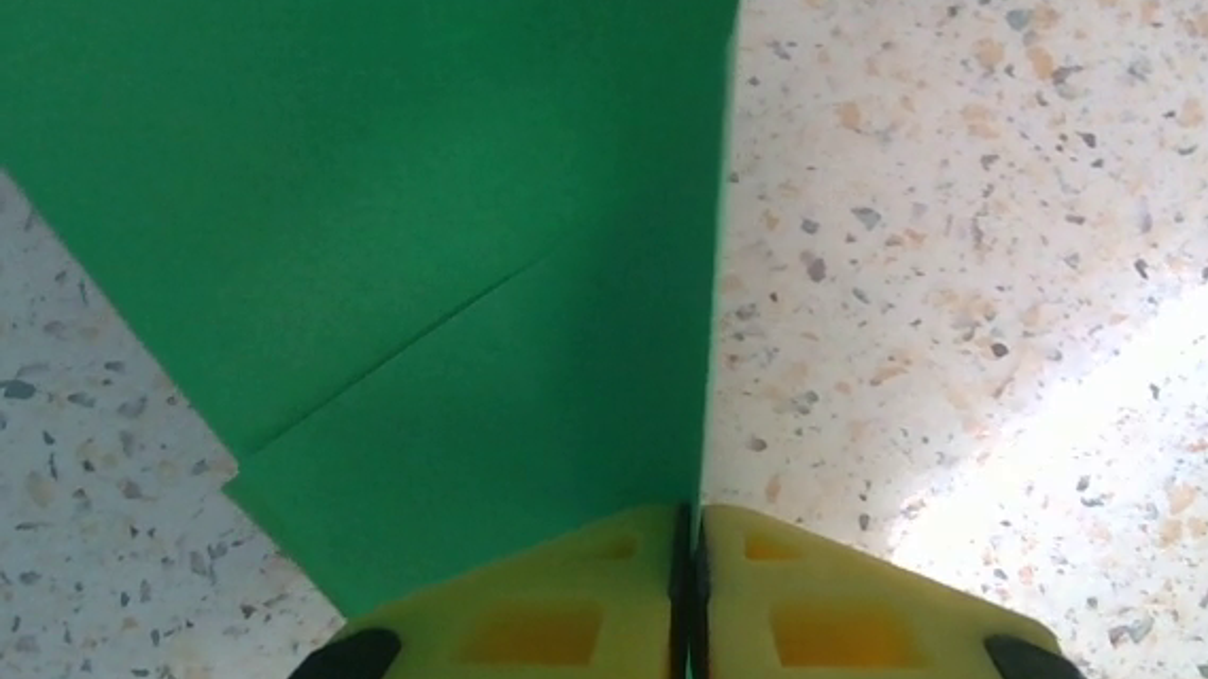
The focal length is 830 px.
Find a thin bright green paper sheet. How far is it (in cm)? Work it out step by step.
Location: (370, 11)
Endpoints: (13, 173), (718, 173)
Span in the image = 718 - 13 = 705 px
Actual span ≈ 9.7 cm
Distance from the camera = focal length × actual span / span in the image = 830 × 9.7 / 705 = 11.4 cm
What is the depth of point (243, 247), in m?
0.110
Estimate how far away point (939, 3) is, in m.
0.110
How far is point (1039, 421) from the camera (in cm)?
11.3
